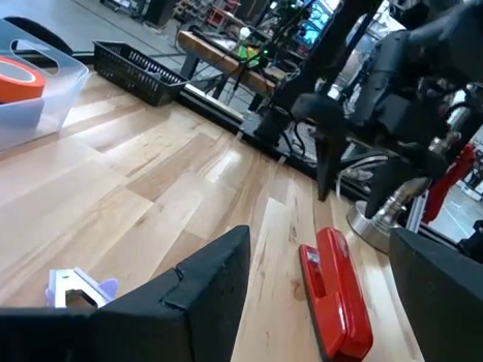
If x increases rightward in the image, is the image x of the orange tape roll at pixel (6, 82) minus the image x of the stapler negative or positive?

Negative.

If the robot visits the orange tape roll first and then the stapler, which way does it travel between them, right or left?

Right.

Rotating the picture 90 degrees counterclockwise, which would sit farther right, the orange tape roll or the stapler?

The stapler.

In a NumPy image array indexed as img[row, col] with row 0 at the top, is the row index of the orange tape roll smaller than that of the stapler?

Yes.

